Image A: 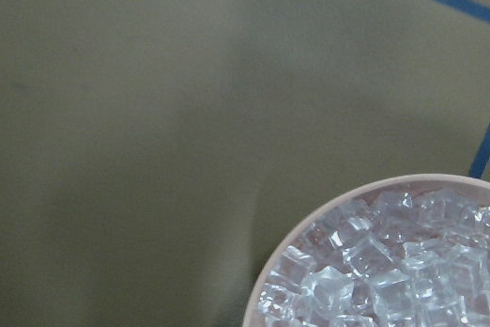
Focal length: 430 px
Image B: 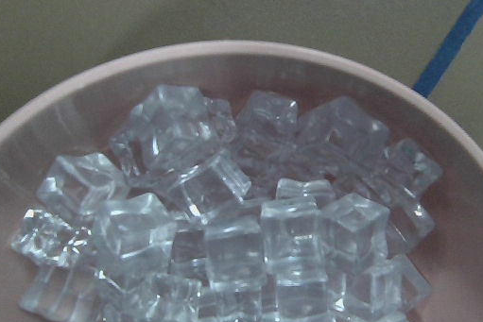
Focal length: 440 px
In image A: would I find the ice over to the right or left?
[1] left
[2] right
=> [2]
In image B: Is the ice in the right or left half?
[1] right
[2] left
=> [2]
